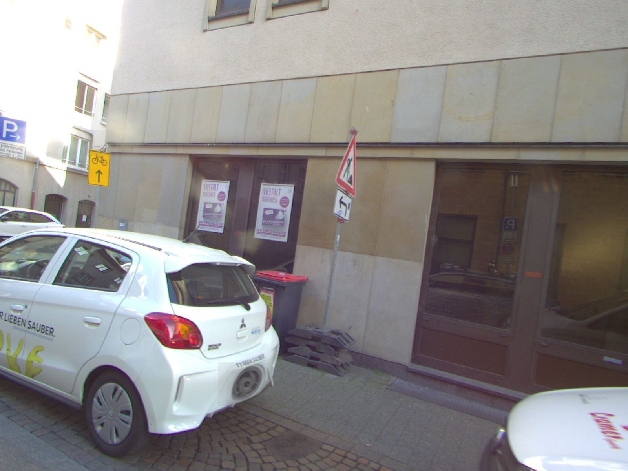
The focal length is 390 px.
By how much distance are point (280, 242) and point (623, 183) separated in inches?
166

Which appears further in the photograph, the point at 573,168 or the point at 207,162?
the point at 207,162

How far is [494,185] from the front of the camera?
4.87m

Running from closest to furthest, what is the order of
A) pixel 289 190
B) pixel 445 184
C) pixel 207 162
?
pixel 445 184 → pixel 289 190 → pixel 207 162

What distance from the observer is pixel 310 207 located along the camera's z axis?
18.8ft

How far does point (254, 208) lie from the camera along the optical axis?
6.31 m

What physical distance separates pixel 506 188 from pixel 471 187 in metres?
0.40

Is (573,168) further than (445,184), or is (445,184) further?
(445,184)

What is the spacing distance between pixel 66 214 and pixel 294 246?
58.4 feet

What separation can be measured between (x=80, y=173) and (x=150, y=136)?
48.9 ft

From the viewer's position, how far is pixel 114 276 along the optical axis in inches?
131

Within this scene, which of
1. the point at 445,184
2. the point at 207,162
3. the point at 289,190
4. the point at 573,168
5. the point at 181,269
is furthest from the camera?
the point at 207,162

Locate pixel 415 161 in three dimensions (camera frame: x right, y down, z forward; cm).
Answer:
(132, -92, 514)

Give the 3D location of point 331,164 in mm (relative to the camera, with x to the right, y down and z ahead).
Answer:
(247, -981, 5626)

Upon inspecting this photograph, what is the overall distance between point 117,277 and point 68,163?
19.3 m

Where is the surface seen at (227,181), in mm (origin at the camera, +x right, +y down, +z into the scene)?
(-1492, -886, 6617)

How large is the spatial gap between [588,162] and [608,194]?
0.39 metres

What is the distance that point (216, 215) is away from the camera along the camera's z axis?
262 inches

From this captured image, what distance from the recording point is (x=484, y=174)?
4955mm

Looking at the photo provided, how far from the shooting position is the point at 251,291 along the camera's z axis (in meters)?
3.54

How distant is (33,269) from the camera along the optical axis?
3419mm

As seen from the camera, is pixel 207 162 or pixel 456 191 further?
pixel 207 162

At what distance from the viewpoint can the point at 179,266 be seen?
277 centimetres
